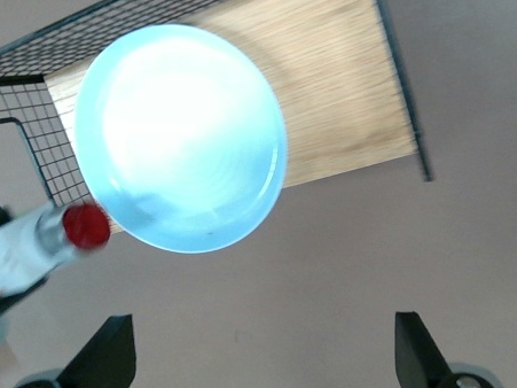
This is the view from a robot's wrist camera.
Nudging the plastic bottle @ (x=40, y=240) so it sits further from the image's vertical centre line means moving it which way, right or left? Return JSON.

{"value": "left"}

Would swinging the camera right bring the plastic bottle @ (x=40, y=240) closer to the middle of the image? Return JSON.

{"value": "no"}

